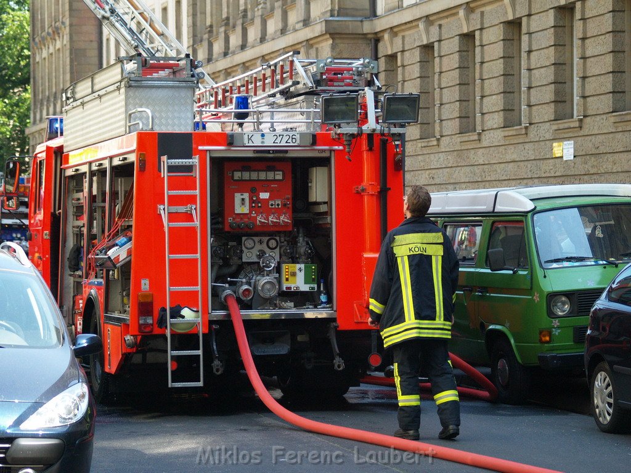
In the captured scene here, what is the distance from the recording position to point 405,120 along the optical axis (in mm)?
14350

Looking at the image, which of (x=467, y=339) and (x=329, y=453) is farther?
(x=467, y=339)

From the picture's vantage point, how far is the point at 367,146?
575 inches

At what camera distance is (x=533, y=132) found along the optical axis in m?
36.2

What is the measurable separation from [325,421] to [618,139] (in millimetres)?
19414

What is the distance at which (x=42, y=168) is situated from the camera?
2056 centimetres

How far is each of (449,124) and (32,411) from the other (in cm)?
3319

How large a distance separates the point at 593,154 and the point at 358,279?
19232 millimetres

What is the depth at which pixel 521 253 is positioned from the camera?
16.2 metres

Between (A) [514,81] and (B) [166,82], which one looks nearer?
(B) [166,82]

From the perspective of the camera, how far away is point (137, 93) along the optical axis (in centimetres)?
1542

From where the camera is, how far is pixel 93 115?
17254 mm

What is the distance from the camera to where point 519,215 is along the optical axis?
16.5m

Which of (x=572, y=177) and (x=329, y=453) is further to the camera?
(x=572, y=177)

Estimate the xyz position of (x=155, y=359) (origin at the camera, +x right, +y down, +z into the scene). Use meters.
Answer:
(-1.38, 1.07, 14.78)

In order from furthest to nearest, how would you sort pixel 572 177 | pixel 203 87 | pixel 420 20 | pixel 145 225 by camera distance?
pixel 420 20 > pixel 572 177 > pixel 203 87 > pixel 145 225

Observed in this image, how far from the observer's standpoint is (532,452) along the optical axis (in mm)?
11706

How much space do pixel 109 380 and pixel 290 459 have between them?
15.1ft

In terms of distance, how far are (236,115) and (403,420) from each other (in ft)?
23.9

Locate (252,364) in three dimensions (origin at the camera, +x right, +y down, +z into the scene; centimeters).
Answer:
(-51, 105, 1409)

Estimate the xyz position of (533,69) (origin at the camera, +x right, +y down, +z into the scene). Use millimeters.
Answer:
(4622, -3550, 36338)

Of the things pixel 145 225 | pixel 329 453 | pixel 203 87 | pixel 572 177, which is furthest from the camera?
pixel 572 177

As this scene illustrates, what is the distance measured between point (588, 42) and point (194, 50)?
110 feet
